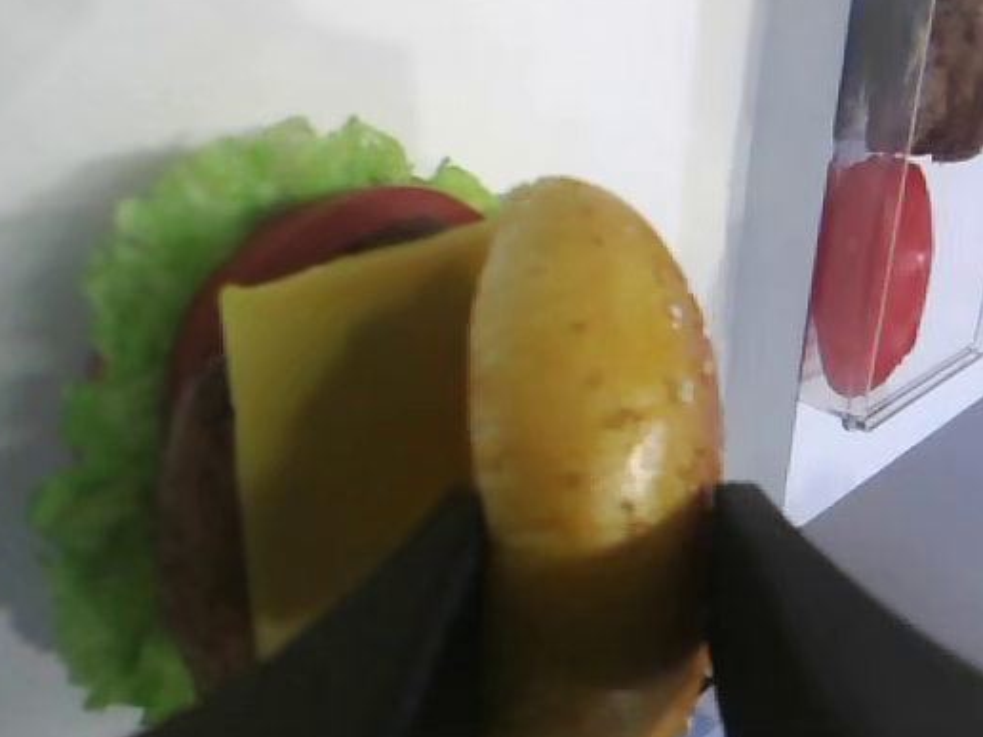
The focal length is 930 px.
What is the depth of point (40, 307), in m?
0.15
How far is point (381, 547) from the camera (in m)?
0.14
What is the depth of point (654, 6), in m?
0.25
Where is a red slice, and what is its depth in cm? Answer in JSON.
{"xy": [877, 233], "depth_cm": 29.4}
